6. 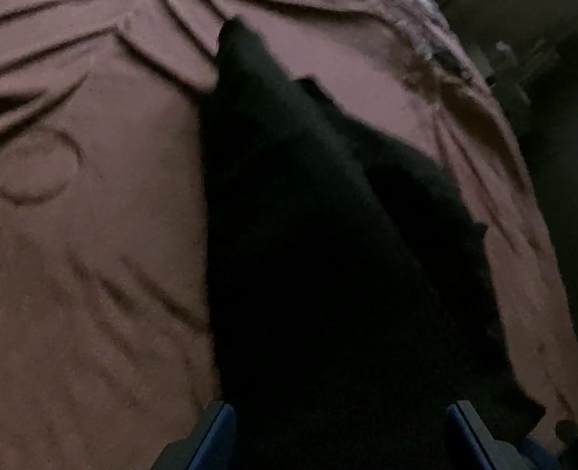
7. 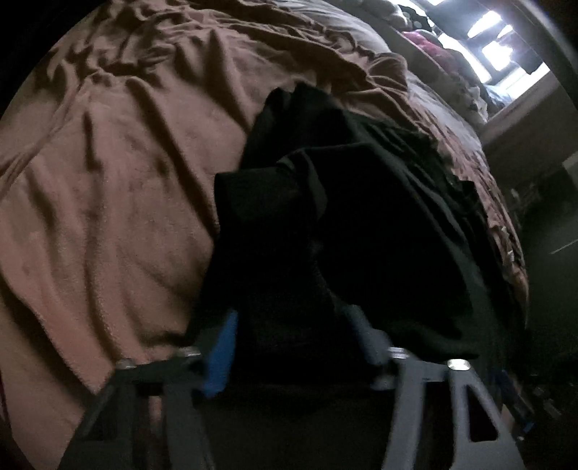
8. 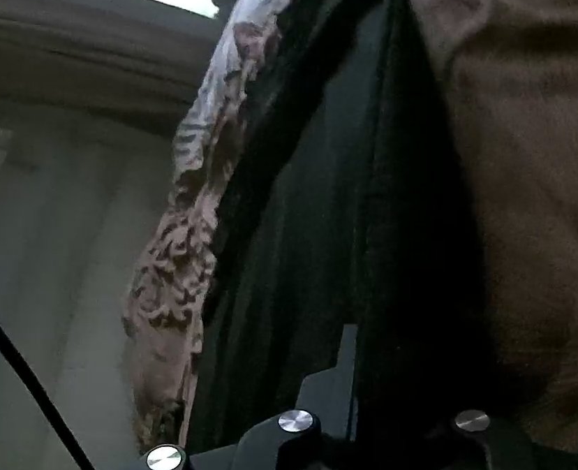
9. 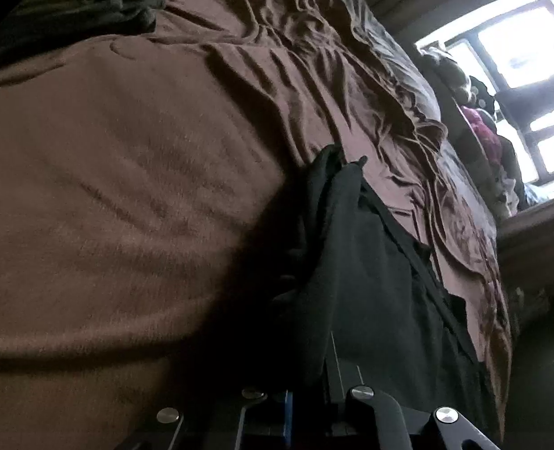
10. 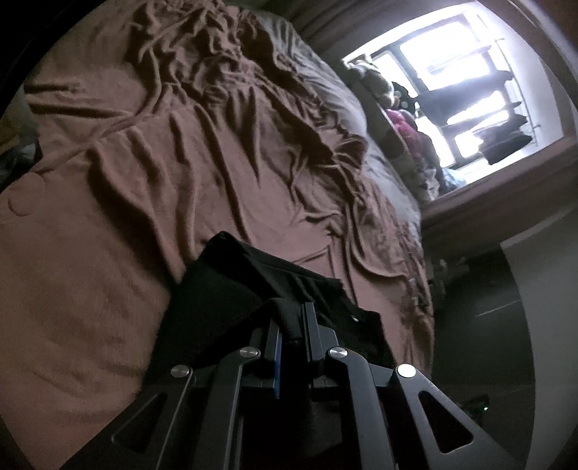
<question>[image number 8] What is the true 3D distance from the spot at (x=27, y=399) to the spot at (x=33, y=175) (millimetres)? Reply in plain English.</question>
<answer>Straight-line distance, the spot at (x=27, y=399) to the spot at (x=33, y=175): 953 mm.</answer>
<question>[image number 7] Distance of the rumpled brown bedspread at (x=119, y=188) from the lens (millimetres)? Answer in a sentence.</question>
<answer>The z-distance from the camera to the rumpled brown bedspread at (x=119, y=188) is 113 mm.</answer>
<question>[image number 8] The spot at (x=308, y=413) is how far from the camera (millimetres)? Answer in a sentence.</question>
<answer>Judging by eye, the spot at (x=308, y=413) is 88 mm from the camera.</answer>
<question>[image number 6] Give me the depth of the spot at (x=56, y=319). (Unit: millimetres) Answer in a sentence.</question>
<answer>Relative to the camera, the spot at (x=56, y=319) sits at a depth of 148 mm.</answer>
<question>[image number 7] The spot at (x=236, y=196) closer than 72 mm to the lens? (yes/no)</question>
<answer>no</answer>
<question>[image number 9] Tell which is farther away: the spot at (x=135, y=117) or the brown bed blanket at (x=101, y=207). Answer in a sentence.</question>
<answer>Comparing how far the spot at (x=135, y=117) and the brown bed blanket at (x=101, y=207) are from the camera, the farther is the spot at (x=135, y=117).</answer>
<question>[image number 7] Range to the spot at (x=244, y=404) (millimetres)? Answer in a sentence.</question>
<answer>The depth of the spot at (x=244, y=404) is 91 mm.</answer>
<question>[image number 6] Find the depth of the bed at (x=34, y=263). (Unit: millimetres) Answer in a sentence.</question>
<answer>The bed at (x=34, y=263) lies at roughly 152 mm from the camera.</answer>
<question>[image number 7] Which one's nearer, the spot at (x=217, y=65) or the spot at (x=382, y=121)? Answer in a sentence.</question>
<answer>In the depth comparison of the spot at (x=217, y=65) and the spot at (x=382, y=121), the closer one is the spot at (x=217, y=65).</answer>
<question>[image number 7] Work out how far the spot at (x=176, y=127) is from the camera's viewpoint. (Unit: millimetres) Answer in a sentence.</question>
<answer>The image puts the spot at (x=176, y=127) at a depth of 146 mm.</answer>
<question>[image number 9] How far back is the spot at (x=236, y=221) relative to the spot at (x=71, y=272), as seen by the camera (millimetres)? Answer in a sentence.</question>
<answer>Seen from the camera, the spot at (x=236, y=221) lies further off than the spot at (x=71, y=272) by about 85 mm.</answer>
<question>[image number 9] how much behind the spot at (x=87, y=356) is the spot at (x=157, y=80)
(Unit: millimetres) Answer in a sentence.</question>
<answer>The depth gap between the spot at (x=87, y=356) and the farther spot at (x=157, y=80) is 104 mm.</answer>
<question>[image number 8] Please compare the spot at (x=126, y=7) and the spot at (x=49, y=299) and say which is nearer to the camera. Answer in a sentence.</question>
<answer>Depth-wise, of the spot at (x=126, y=7) and the spot at (x=49, y=299), the nearer is the spot at (x=49, y=299).</answer>
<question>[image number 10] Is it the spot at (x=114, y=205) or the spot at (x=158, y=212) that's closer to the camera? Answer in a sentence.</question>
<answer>Comparing the spot at (x=114, y=205) with the spot at (x=158, y=212), the nearer to the camera is the spot at (x=114, y=205).</answer>
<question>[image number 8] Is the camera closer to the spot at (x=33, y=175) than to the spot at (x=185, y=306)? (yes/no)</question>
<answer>no</answer>
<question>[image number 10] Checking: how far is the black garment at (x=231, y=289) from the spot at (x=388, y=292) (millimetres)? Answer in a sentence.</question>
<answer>Between the black garment at (x=231, y=289) and the spot at (x=388, y=292), the distance is 489 mm.</answer>
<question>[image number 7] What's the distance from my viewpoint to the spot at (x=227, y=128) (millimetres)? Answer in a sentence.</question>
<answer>The spot at (x=227, y=128) is at a depth of 171 mm.</answer>
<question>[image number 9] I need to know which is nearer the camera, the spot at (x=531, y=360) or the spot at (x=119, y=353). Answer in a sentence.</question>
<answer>Comparing the spot at (x=531, y=360) and the spot at (x=119, y=353), the smaller distance from the camera belongs to the spot at (x=119, y=353).</answer>
